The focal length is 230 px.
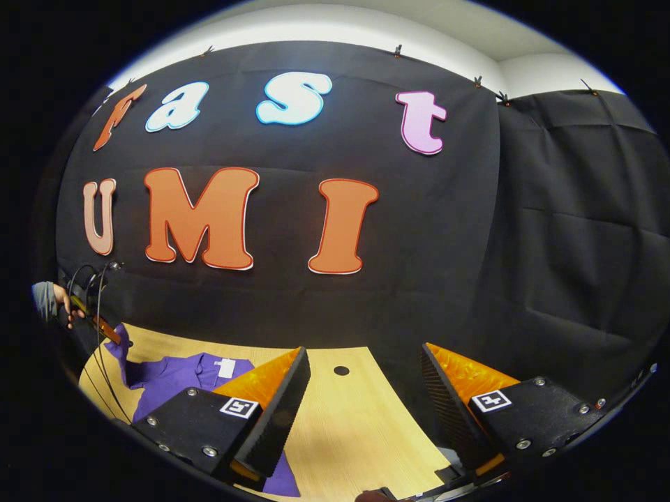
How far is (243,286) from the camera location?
0.605m

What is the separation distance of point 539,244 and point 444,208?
34.5 cm

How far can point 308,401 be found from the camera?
0.494 meters

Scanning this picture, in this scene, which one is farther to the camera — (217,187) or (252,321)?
(252,321)

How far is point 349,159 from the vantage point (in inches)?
21.04

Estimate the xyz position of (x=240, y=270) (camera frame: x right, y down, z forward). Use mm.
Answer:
(-262, 58, 580)

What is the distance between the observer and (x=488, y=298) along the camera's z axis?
637 mm

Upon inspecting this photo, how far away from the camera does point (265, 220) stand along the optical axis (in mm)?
547

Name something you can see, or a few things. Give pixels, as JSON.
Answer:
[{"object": "purple sleeve", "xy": [123, 345]}, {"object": "garment", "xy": [181, 374]}]

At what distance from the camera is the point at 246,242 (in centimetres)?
55.6

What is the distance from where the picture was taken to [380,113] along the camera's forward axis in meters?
0.506

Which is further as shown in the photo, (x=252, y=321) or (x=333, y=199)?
(x=252, y=321)

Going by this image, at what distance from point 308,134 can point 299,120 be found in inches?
2.07

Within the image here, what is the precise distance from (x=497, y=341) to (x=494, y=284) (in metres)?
0.237

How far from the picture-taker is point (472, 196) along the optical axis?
63.0 cm

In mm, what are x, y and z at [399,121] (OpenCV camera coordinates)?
(172, -421, 521)

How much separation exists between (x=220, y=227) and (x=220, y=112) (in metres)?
0.356

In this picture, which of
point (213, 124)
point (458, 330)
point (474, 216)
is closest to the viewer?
point (213, 124)
